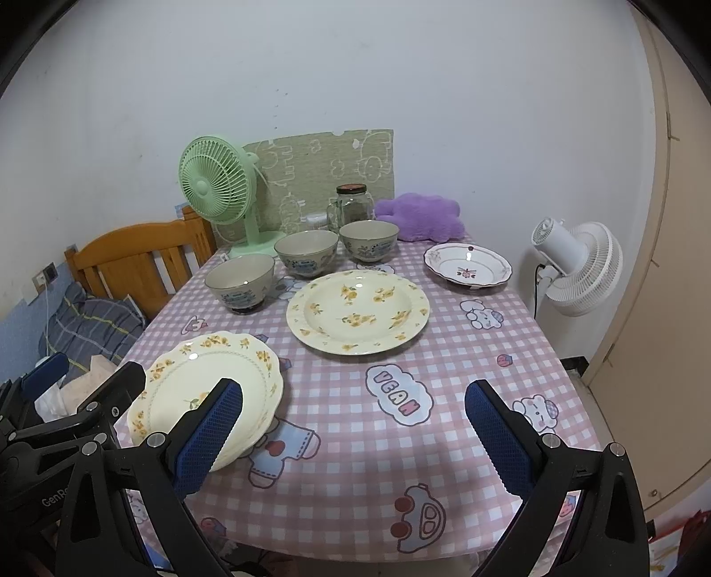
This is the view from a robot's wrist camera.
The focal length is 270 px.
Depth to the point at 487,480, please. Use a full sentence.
The scene depth at the point at 487,480 is 197 millimetres.
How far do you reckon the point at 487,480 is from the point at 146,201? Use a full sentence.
distance from the point at 487,480 to the point at 146,201 is roughly 1093 millimetres
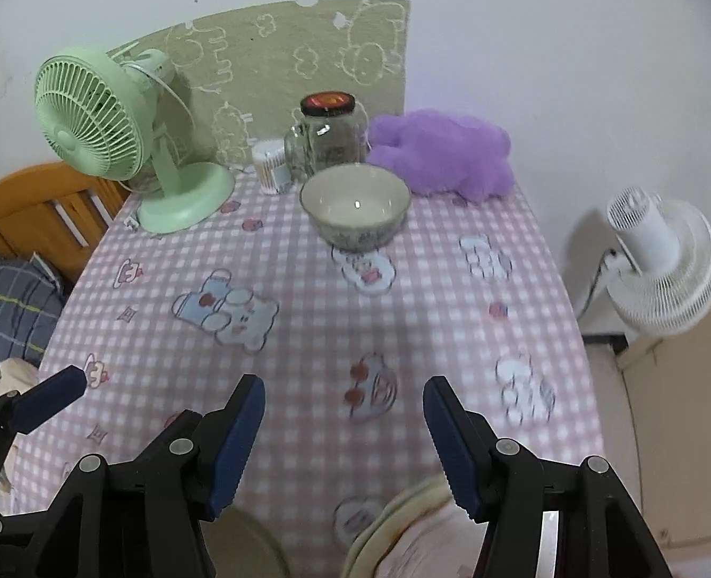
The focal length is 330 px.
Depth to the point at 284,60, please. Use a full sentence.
The scene depth at the point at 284,60 is 391 millimetres.
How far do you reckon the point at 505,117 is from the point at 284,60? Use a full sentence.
distance from the point at 505,117 to the point at 284,60 is roughly 359 millimetres
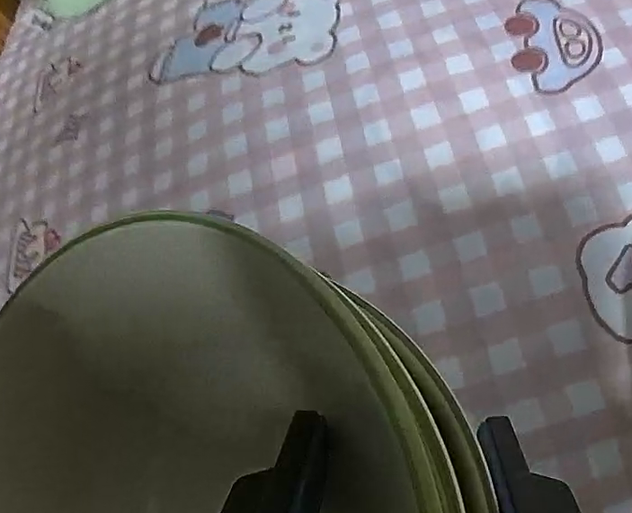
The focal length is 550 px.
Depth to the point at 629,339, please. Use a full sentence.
The scene depth at the point at 629,339 is 181 millimetres.
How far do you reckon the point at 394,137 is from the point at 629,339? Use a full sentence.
distance from the point at 394,137 to the point at 629,339 is roughly 138 millimetres
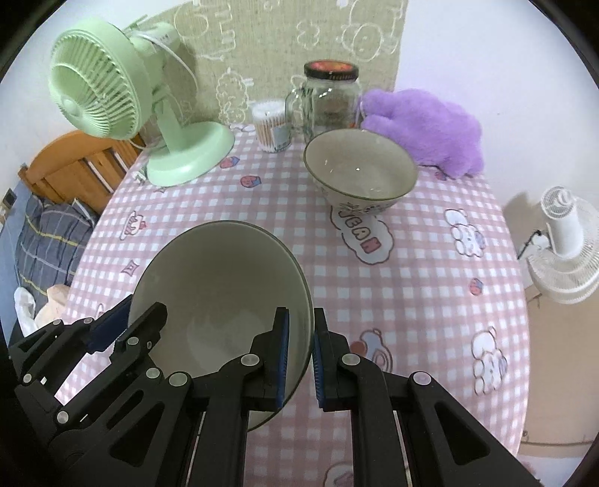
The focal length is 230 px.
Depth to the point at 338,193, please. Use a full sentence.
The scene depth at the point at 338,193 is 205 millimetres.
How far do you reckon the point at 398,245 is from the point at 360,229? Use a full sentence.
distance from the point at 398,245 to the point at 360,229 is roughly 49 millimetres
